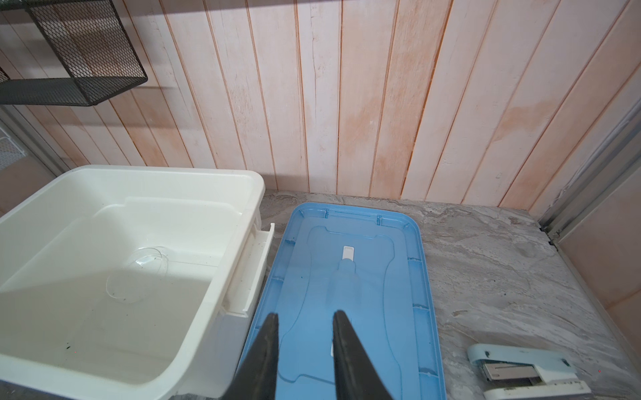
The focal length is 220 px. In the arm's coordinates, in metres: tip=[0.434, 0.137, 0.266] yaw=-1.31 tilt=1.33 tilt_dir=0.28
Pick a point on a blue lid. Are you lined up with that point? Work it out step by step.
Blue lid: at (350, 277)
Spot straight below the gripper: below the picture
Gap right in the picture ≈ 0.055 m
Gap up in the picture ≈ 0.156 m
Picture right, in the arm's axes = (cos(yaw), sin(yaw)) = (cos(-1.31), sin(-1.31)) = (0.258, -0.966)
Picture up, in the arm's axes = (-sin(yaw), cos(yaw)) = (0.966, 0.258)
Move = gap right × picture right + gap up × picture up = 0.055 × (0.258, -0.966) + 0.156 × (0.966, 0.258) = (0.165, -0.013) m
New position = tip + move = (0.434, 0.137) + (0.165, -0.013) = (0.599, 0.124) m
Length of the move = √(0.165² + (-0.013)²) = 0.166 m
Lined up (within 0.02 m)? 0.166 ≥ 0.02, so no
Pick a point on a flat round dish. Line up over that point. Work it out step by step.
Flat round dish: at (137, 275)
Spot straight below the gripper: below the picture
Gap right in the picture ≈ -0.320 m
Gap up in the picture ≈ 0.183 m
Picture right, in the arm's axes = (cos(yaw), sin(yaw)) = (cos(-1.31), sin(-1.31)) = (0.258, -0.966)
Picture up, in the arm's axes = (-sin(yaw), cos(yaw)) = (0.966, 0.258)
Move = gap right × picture right + gap up × picture up = -0.320 × (0.258, -0.966) + 0.183 × (0.966, 0.258) = (0.094, 0.356) m
New position = tip + move = (0.434, 0.137) + (0.094, 0.356) = (0.528, 0.493) m
Length of the move = √(0.094² + 0.356²) = 0.368 m
Lined up already (within 0.02 m)? 0.368 ≥ 0.02, so no
